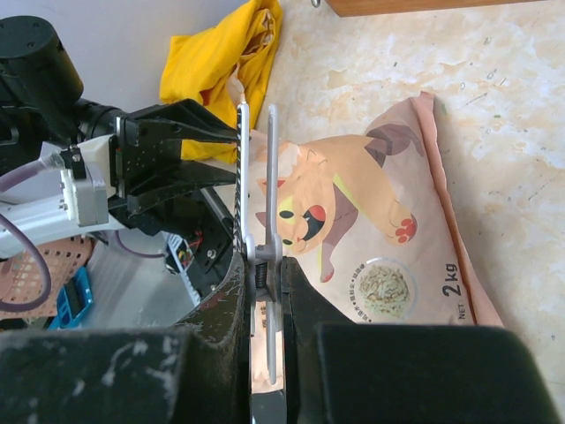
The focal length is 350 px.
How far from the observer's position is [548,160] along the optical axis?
10.73 inches

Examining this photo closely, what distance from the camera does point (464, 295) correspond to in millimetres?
255

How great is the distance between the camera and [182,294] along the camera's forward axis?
555 mm

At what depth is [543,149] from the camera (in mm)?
277

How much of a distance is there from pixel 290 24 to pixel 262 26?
5.4 centimetres

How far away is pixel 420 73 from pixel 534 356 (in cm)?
28.5

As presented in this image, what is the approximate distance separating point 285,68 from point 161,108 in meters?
0.27

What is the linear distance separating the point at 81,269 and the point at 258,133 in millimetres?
676

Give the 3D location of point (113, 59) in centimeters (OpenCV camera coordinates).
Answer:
(-32.4, -29.8, 65.7)

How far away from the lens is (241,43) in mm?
510

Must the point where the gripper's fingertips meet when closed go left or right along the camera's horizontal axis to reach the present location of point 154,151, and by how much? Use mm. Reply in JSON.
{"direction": "left", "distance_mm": 123}

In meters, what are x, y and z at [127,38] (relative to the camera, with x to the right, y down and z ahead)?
(-0.294, -0.334, 0.649)

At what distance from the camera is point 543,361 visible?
0.800 feet

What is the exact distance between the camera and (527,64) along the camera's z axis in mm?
301

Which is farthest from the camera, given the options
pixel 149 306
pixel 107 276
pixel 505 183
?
pixel 107 276

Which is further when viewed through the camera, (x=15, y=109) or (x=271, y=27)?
(x=271, y=27)

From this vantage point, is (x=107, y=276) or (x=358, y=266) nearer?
(x=358, y=266)

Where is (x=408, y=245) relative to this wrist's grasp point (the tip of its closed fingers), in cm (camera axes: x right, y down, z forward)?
(10.2, 0.3, 12.1)

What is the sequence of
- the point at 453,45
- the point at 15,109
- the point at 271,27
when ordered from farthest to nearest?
the point at 271,27
the point at 453,45
the point at 15,109

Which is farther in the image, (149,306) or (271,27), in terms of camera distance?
(149,306)

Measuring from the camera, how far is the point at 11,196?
2.190 feet

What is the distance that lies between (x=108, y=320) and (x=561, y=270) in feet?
2.43

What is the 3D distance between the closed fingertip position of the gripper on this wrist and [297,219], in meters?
0.16

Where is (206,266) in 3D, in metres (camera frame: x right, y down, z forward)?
(-0.114, 0.077, 0.520)

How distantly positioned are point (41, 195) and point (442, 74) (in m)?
0.75

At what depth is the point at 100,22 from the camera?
61.5cm

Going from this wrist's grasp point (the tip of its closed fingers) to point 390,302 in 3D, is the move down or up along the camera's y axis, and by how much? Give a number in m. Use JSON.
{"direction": "down", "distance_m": 0.046}
